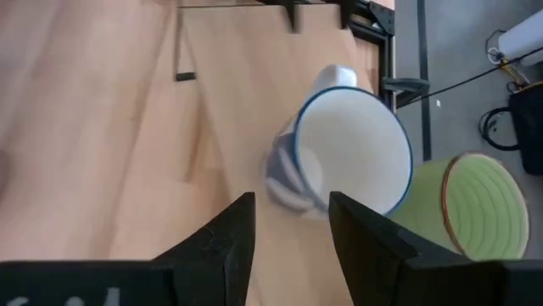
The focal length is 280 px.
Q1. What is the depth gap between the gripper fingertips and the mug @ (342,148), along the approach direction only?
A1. 8.7 cm.

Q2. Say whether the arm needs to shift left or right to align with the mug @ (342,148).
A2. Right.

